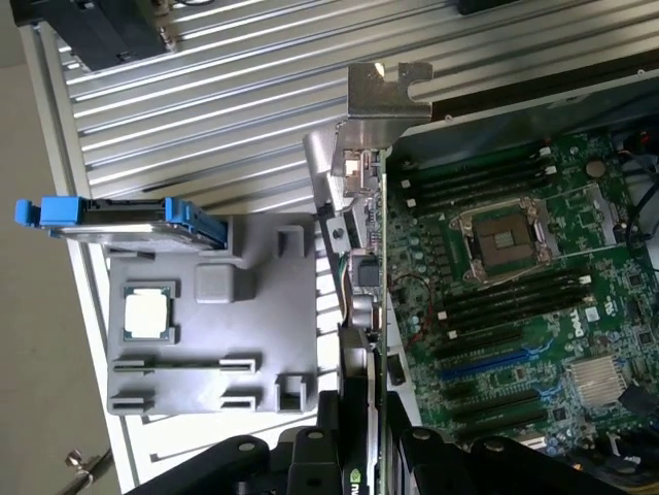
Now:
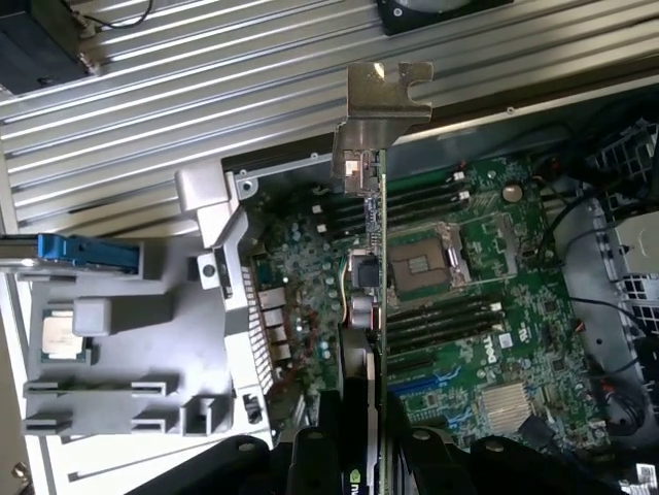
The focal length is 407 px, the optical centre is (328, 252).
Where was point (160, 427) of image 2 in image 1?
[249, 405]
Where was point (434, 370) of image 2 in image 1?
[522, 344]
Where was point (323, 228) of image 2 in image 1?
[413, 202]
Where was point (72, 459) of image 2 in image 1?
[153, 440]
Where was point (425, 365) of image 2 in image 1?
[513, 339]
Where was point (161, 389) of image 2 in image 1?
[250, 366]
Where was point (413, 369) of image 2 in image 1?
[501, 343]
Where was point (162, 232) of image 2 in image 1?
[242, 209]
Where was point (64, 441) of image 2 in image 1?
[144, 422]
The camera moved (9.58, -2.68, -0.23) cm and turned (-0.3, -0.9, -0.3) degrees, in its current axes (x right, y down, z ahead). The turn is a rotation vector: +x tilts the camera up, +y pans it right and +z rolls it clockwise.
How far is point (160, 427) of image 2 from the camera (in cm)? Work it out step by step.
In image 1: (249, 405)
Lens distortion: small
Corrected for the turn = (249, 405) rotated by (0.3, 0.9, 0.3) degrees = (255, 402)
Shift in x = 255 − 160 = 95 px
Pixels from centre = 255 − 328 = -73 px
Depth = (focal length × move right − pixels from centre × move ahead) ÷ shift = (407 × 9.58 − (-73) × (-0.23)) ÷ 95 = (3899.06 − 16.79) ÷ 95 = 3882.27 ÷ 95 = 40.9 cm
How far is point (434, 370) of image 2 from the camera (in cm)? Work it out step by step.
In image 1: (522, 344)
Lens distortion: small
Corrected for the turn = (522, 344) rotated by (0.3, 0.9, 0.3) degrees = (529, 343)
Shift in x = 529 − 434 = 95 px
Pixels from centre = 529 − 328 = 201 px
Depth = (focal length × move right − pixels from centre × move ahead) ÷ shift = (407 × 9.58 − 201 × (-0.23)) ÷ 95 = (3899.06 − (-46.23)) ÷ 95 = 3945.29 ÷ 95 = 41.5 cm
